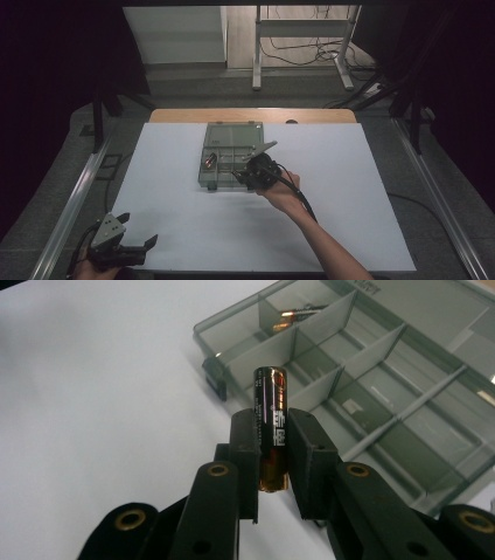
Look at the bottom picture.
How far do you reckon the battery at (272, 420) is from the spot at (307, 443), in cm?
That's roughly 2.3 cm.
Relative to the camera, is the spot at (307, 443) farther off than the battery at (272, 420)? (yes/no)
no
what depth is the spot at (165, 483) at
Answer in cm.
18.8 cm from the camera.
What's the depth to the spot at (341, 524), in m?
0.068 m from the camera.
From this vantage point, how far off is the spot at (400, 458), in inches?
That's 6.9 in.
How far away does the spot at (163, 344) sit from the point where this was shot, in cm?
Roughly 24.9 cm from the viewpoint.
